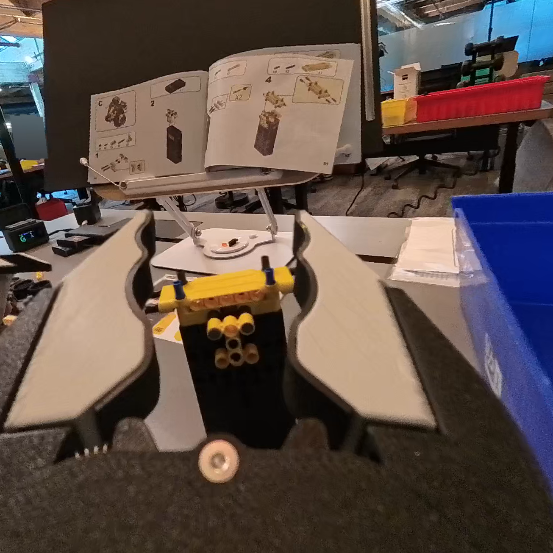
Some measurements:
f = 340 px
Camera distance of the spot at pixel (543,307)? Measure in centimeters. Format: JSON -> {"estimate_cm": 34.7}
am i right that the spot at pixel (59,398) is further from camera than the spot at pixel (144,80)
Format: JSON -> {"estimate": false}
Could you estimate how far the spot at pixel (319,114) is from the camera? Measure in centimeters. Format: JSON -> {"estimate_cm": 33.7}
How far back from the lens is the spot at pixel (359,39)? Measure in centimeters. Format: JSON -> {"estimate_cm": 35.9}
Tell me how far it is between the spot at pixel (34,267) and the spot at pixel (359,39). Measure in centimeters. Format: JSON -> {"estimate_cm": 38.7}
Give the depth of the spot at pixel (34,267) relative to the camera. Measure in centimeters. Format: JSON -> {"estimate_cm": 23.1}
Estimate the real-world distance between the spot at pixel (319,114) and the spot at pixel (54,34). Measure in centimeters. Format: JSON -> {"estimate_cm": 42.8}
